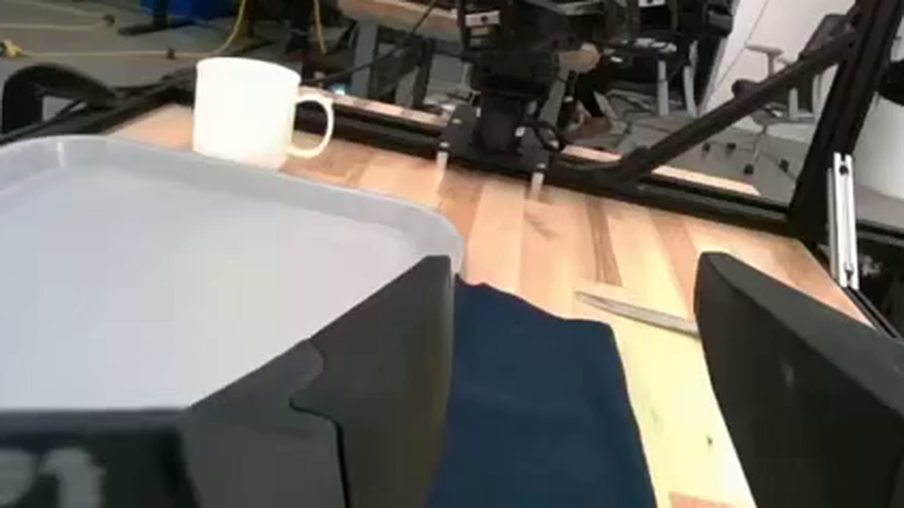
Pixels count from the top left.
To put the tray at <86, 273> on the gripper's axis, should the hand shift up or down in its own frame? down
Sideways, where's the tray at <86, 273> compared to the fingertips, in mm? 276 to the left
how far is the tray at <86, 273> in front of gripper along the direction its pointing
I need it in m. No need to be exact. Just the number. 0.27
